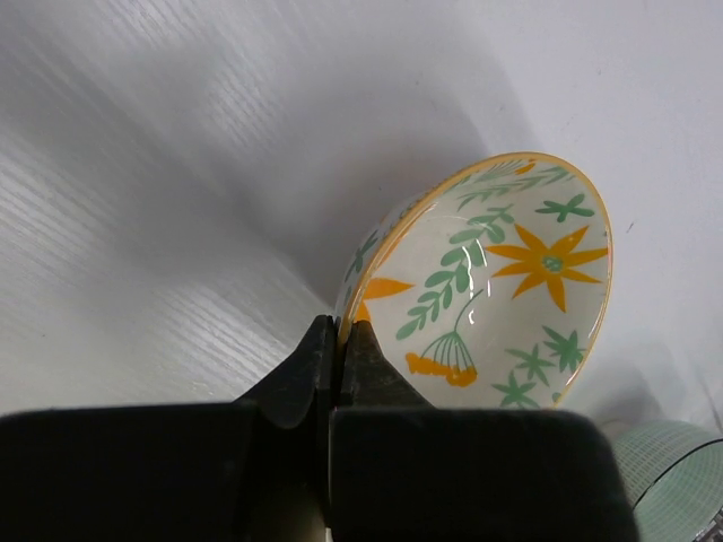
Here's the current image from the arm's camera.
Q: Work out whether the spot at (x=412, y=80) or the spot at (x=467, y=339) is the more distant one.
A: spot at (x=467, y=339)
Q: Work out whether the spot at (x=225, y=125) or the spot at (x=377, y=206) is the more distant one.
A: spot at (x=377, y=206)
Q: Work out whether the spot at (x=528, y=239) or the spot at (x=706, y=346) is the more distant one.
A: spot at (x=706, y=346)
